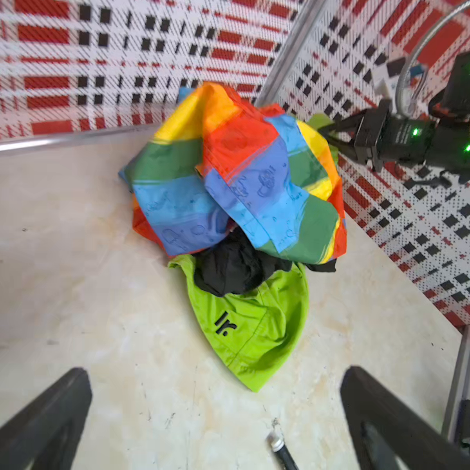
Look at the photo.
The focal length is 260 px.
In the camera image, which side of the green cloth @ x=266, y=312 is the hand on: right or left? left
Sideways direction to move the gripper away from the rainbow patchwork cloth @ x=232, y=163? left
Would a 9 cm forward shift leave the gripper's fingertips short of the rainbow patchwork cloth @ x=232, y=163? yes
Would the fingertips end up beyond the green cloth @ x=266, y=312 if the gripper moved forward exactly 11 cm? no
